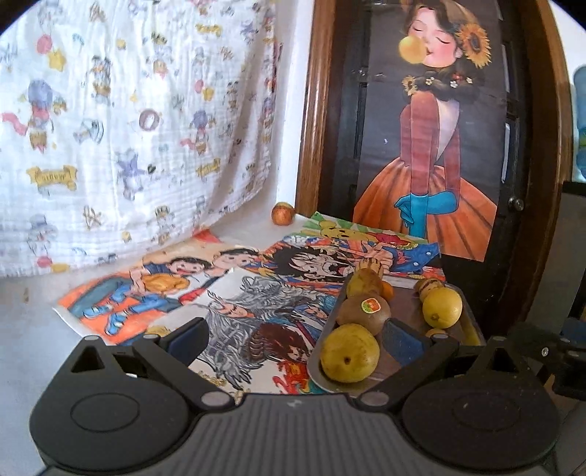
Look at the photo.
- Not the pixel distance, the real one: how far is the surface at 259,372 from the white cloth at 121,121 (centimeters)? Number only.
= 34.8
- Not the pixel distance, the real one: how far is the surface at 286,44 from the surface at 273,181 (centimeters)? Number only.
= 47.1
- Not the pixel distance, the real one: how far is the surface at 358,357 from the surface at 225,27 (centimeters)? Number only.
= 59.9
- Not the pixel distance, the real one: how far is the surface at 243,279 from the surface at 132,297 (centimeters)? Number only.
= 16.4
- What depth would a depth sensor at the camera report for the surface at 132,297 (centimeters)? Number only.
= 30.3
